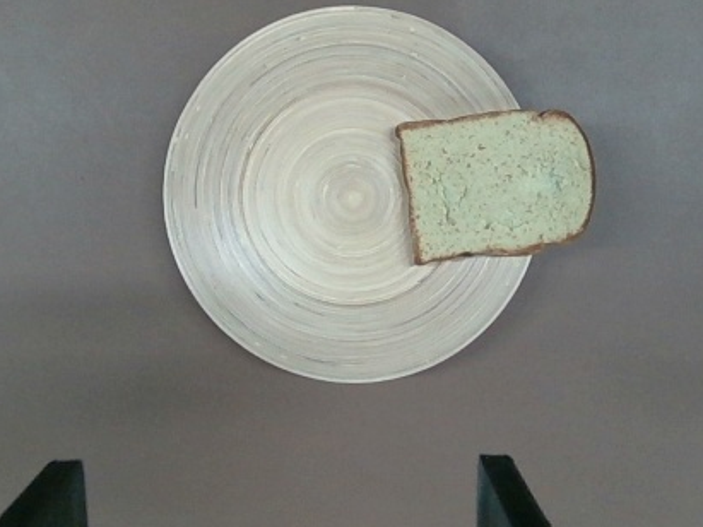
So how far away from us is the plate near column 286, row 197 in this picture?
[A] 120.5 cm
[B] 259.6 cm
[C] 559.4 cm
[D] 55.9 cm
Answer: D
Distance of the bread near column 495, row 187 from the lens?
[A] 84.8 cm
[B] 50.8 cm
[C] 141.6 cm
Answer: B
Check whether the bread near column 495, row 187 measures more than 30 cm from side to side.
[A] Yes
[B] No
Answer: B
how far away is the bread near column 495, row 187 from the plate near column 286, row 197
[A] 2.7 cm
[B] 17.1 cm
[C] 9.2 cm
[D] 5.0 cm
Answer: B
